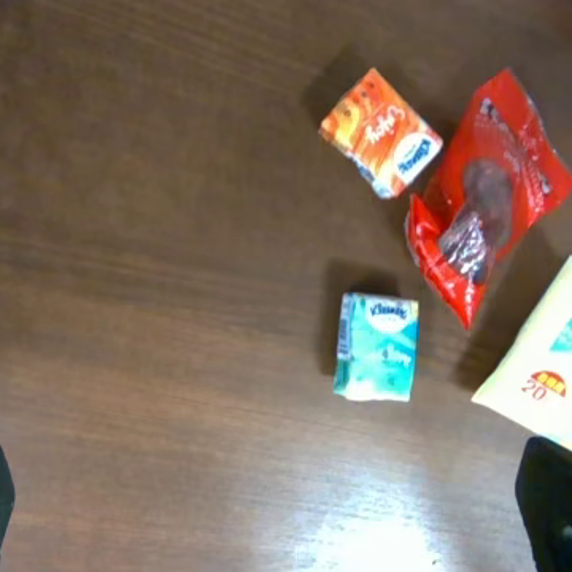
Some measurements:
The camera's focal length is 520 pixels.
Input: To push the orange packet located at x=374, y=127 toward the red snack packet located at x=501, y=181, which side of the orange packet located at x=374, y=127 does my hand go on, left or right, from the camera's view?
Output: Left
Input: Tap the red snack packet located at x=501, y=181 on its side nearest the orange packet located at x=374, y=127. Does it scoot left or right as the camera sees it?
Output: Right
